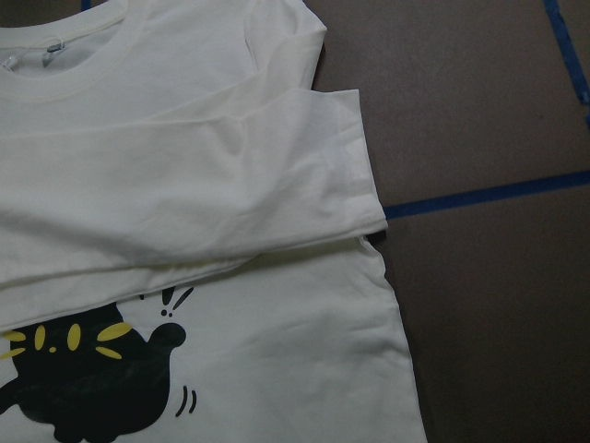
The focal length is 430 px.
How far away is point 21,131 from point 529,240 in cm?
42.8

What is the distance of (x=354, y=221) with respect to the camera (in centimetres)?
30.4

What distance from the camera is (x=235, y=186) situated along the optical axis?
332mm

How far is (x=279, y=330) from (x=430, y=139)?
18.0 centimetres

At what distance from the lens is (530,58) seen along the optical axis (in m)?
0.325

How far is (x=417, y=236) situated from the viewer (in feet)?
1.005

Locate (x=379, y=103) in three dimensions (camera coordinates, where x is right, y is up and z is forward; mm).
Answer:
(66, 92, 337)

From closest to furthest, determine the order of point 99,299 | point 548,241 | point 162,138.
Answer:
point 548,241
point 99,299
point 162,138

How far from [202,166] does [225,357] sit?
0.489 ft

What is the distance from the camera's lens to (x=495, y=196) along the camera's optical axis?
304mm

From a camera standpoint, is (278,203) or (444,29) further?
(444,29)

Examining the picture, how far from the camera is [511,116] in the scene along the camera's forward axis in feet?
1.037

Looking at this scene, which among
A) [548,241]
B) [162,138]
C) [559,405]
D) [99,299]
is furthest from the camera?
[162,138]

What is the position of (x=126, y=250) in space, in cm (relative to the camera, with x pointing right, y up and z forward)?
(-13.2, -2.4, 33.3)

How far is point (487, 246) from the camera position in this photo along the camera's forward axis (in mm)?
296

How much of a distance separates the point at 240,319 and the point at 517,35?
0.304 meters

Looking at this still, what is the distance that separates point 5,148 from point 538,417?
1.531 feet

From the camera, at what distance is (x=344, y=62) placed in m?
0.351

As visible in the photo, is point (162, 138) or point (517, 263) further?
point (162, 138)

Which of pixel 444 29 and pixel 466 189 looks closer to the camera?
pixel 466 189

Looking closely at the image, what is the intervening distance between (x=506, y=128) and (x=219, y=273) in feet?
0.781

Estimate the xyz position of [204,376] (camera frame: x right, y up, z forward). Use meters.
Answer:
(-0.065, -0.110, 0.300)

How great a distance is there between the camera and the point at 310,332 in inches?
11.72
